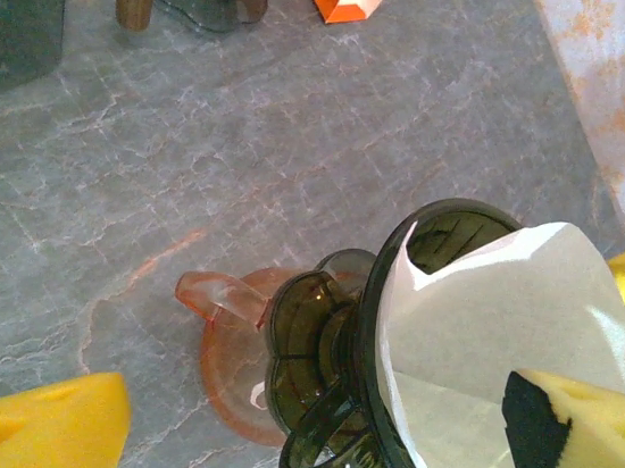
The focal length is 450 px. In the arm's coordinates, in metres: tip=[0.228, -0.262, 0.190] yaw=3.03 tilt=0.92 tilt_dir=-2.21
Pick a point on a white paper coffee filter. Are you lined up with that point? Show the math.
White paper coffee filter: pixel (497, 318)
Going straight down, the gripper lands at: (135, 380)
Error right in the picture ≈ 0.068 m
Error up in the picture ≈ 0.020 m
Picture right, in the arm's axes = (cos(yaw), sin(yaw)) = (cos(3.03), sin(3.03)) = (-0.994, 0.111)
Picture up, in the arm's axes = (-sin(yaw), cos(yaw)) = (-0.111, -0.994)
Move = error right × picture right + error up × picture up = 0.068 × (-0.994, 0.111) + 0.020 × (-0.111, -0.994) = (-0.070, -0.012) m
Goal = tip + move = (0.228, -0.262) + (-0.070, -0.012) = (0.158, -0.274) m
Length of the move = √((-0.070)² + (-0.012)²) = 0.071 m
Lined up (within 0.02 m)? 0.071 ≥ 0.02, so no
